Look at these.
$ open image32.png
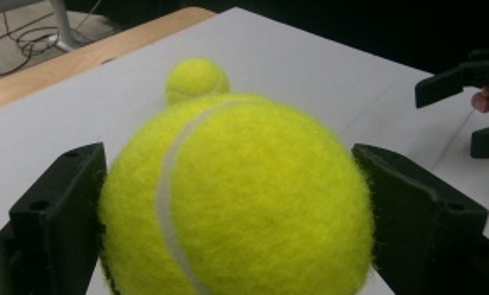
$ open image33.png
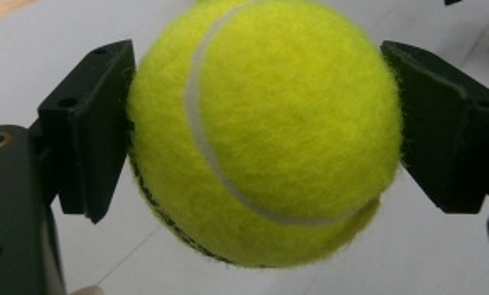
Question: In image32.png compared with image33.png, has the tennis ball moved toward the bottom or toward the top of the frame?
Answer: toward the bottom

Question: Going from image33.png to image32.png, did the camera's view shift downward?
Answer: no

